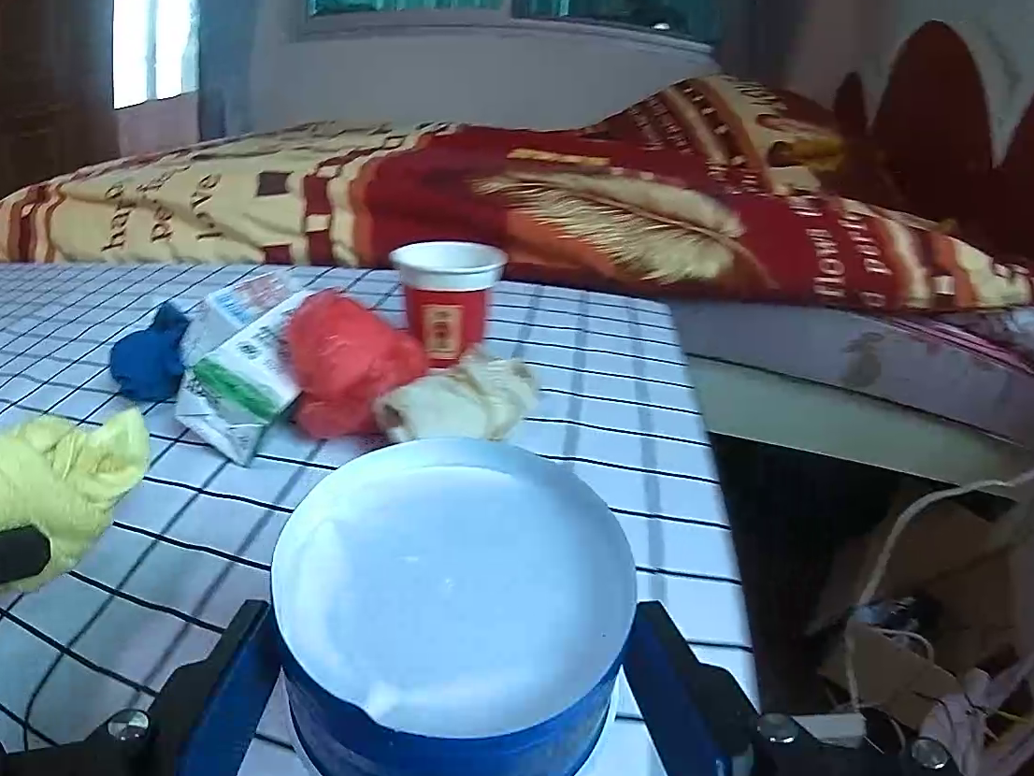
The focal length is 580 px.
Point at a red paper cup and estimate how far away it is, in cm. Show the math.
Position in the image: (449, 301)
Edge pixels: (405, 311), (491, 291)
Apparent size = sqrt((491 - 405)**2 + (311 - 291)**2) = 88 px
Real size ~ 5.6 cm
Distance from the camera = focal length * real size / apparent size = 580 * 5.6 / 88 = 36.9 cm
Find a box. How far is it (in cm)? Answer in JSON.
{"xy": [902, 656], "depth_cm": 54.9}
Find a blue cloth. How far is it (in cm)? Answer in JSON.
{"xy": [150, 366], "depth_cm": 33.3}
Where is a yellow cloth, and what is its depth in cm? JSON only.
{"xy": [42, 479], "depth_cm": 16.5}
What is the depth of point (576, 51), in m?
1.572
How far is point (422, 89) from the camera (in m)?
1.752
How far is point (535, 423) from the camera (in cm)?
34.1
